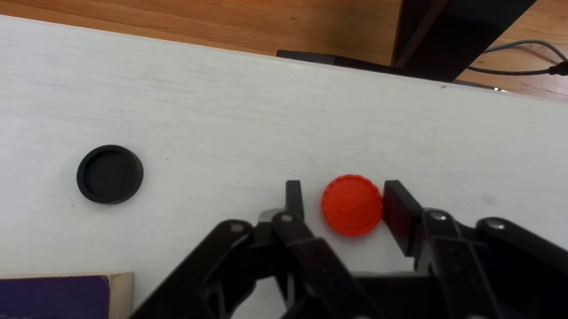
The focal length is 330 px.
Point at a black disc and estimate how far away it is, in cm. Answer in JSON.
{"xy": [109, 172], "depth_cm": 17.2}
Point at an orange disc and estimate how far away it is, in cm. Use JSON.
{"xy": [352, 198], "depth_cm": 17.0}
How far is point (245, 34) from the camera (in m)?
0.941
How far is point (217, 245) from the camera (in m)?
0.107
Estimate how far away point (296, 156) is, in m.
0.180
